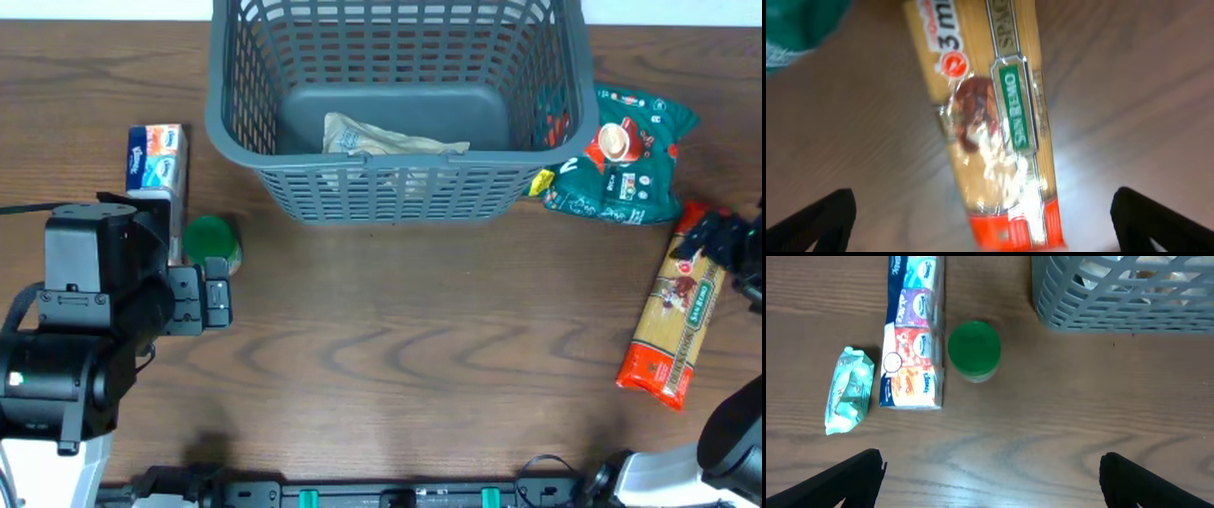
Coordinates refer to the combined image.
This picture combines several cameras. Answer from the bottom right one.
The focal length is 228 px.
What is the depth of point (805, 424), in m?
0.338
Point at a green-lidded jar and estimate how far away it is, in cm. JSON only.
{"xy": [974, 350], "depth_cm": 27.8}
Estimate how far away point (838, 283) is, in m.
0.373
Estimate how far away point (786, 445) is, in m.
0.333
